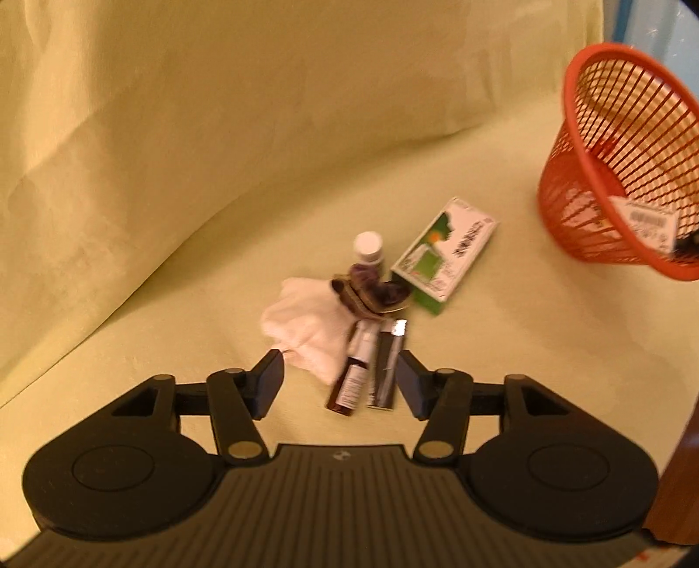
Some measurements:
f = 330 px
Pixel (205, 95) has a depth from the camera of 195 millimetres.
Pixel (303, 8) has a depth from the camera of 179 millimetres.
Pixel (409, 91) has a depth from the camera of 297 millimetres.
